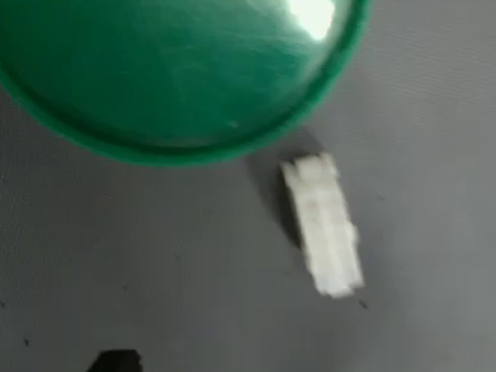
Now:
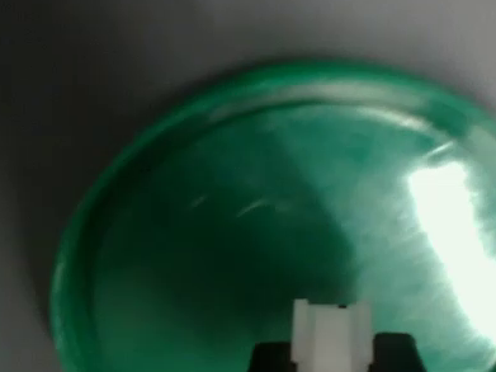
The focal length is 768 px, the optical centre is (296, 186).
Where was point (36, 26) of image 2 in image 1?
out of view
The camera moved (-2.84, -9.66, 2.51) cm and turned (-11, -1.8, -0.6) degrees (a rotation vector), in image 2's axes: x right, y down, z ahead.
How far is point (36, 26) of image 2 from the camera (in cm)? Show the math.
Same point in image 1: out of view, so can't triangulate
Depth by eye ~ 10.6 cm
